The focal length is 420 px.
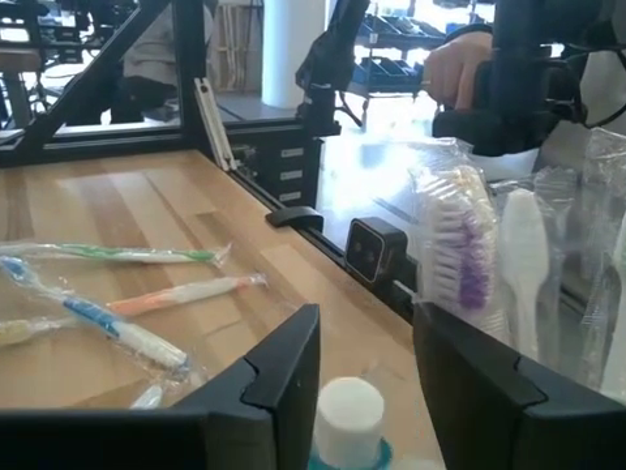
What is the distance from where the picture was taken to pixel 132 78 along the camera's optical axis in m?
2.337

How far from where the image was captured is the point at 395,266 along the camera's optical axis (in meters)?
0.344

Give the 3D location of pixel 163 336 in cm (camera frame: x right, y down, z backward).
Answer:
(-10.4, 7.1, -29.9)

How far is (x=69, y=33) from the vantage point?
2121mm

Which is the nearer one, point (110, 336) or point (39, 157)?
point (110, 336)

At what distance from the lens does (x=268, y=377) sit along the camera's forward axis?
6.6cm

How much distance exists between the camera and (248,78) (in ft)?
16.325

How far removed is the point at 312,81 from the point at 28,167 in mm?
451

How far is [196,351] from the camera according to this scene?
0.288 metres

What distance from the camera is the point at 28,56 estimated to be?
159.0 centimetres

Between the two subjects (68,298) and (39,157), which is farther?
(39,157)

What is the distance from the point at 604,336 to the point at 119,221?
43.8 cm

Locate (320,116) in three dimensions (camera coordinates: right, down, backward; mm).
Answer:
(14, -215, -771)

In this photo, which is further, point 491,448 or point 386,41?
point 386,41

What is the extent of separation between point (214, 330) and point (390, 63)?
503.1 centimetres

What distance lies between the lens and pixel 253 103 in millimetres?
4541

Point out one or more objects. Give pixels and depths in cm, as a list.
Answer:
- white-capped blue bottle (350, 421): 13.6 cm

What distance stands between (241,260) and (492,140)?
241 mm
